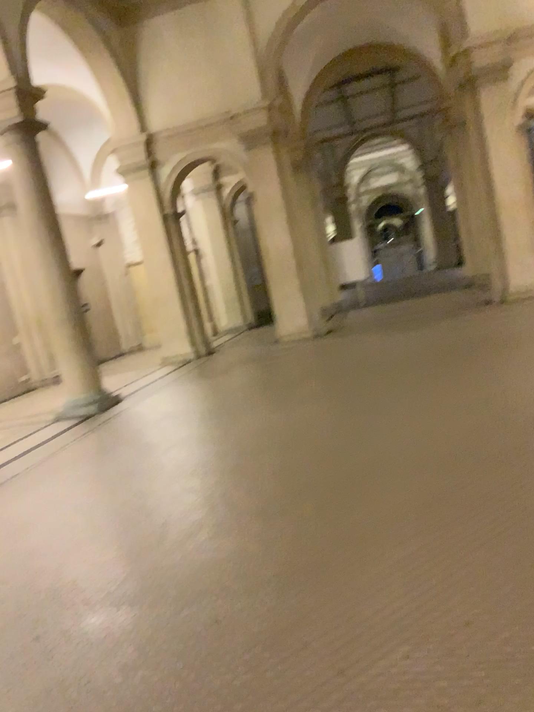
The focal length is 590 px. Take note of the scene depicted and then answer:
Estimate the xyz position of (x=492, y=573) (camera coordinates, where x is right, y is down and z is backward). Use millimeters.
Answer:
(988, 980, -2580)

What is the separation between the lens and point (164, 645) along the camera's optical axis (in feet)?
8.32

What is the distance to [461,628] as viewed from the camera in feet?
7.36

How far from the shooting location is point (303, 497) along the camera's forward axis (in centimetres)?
385

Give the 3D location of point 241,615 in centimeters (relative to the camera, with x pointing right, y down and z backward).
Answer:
(-11, 119, -264)

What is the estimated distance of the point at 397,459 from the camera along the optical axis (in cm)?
419

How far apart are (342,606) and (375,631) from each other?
24cm

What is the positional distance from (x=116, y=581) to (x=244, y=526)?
2.64 ft

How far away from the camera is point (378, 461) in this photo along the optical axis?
13.8 feet

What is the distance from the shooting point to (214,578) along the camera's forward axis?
3.03 m

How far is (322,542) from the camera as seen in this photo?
3.18 meters

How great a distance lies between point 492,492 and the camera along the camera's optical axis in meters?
3.36

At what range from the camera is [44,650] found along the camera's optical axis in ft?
8.85

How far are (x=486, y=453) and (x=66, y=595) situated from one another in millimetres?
2724

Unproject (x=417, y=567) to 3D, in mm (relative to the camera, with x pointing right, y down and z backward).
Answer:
(701, 1014, -2738)
